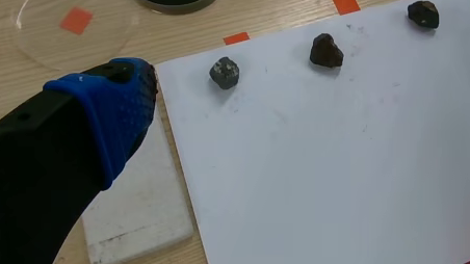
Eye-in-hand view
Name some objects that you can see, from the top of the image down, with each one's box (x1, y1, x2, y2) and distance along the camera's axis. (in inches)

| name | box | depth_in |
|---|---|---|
| dark rock | [408, 1, 440, 29] | 13.4 |
| dark rock | [310, 33, 344, 69] | 12.3 |
| dark rock | [209, 57, 239, 89] | 11.7 |

